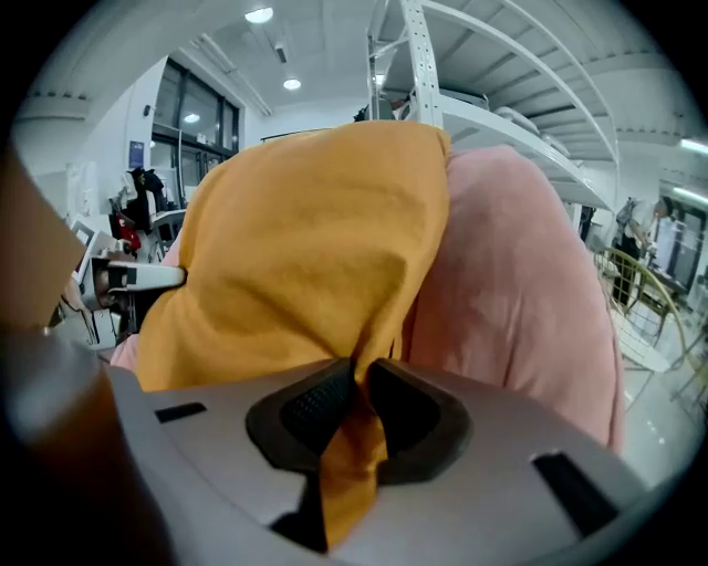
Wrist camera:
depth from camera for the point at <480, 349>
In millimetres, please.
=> 98 millimetres.
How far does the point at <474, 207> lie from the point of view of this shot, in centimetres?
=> 14.2 centimetres.
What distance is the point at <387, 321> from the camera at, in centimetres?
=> 10.1 centimetres.
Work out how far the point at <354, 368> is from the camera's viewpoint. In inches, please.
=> 3.9 inches.
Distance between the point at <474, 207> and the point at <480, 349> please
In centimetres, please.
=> 13.4 centimetres.
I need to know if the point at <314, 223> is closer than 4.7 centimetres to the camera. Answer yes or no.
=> No.
